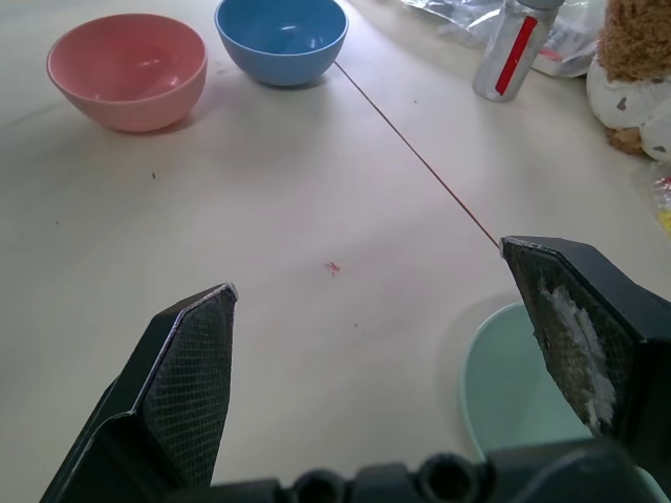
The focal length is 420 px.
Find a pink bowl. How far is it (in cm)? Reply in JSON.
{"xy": [125, 70], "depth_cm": 39.0}
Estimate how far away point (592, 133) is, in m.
0.443
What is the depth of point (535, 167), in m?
0.407
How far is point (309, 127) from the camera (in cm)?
38.7
